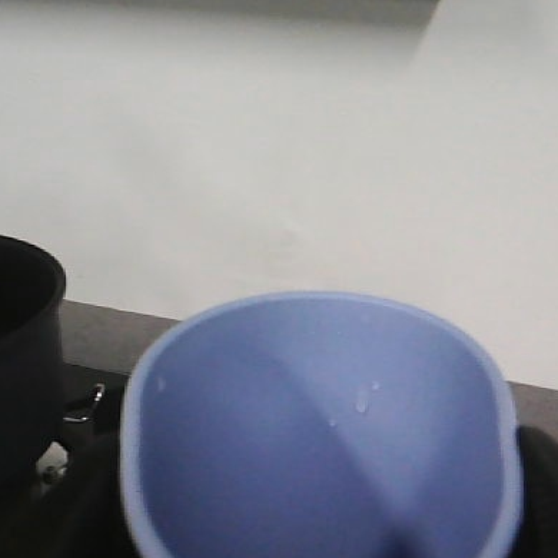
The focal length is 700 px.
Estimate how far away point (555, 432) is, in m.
0.500
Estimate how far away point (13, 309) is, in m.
0.406
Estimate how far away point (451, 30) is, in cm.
48.2
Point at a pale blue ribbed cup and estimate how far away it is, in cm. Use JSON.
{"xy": [322, 472], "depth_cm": 13.6}
